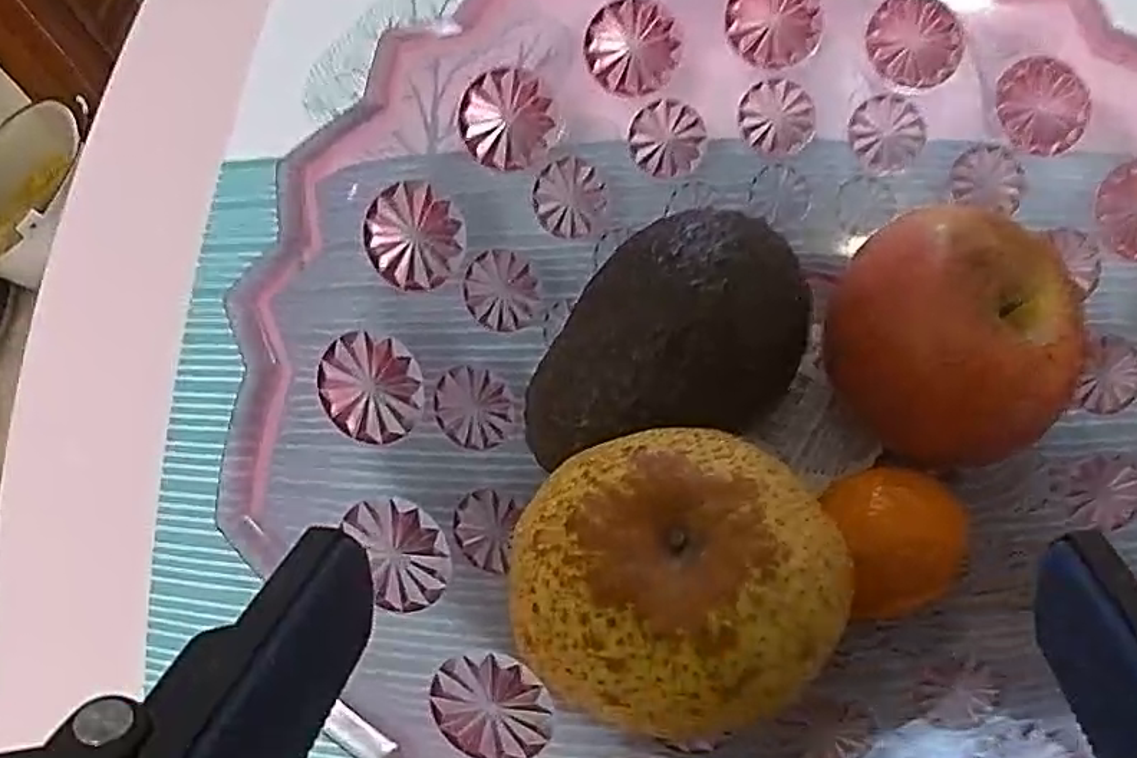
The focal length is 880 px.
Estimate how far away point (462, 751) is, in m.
0.168
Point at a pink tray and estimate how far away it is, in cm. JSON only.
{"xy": [355, 247], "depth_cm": 21.7}
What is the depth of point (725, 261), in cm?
21.5
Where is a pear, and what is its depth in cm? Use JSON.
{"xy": [678, 599], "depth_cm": 16.0}
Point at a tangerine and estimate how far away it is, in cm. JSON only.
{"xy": [893, 541], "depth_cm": 19.8}
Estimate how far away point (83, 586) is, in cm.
23.0
